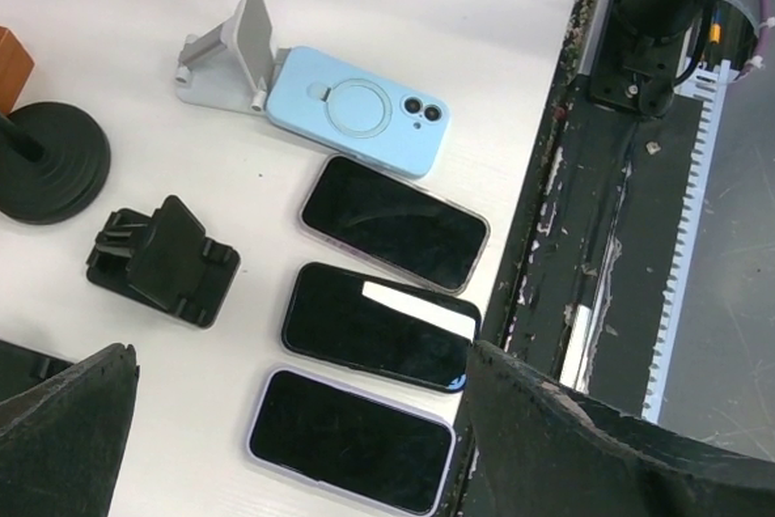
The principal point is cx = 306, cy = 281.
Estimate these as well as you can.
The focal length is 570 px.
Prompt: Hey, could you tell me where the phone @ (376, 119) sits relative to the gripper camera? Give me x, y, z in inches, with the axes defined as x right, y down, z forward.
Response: (2.4, -5.5, 19.0)

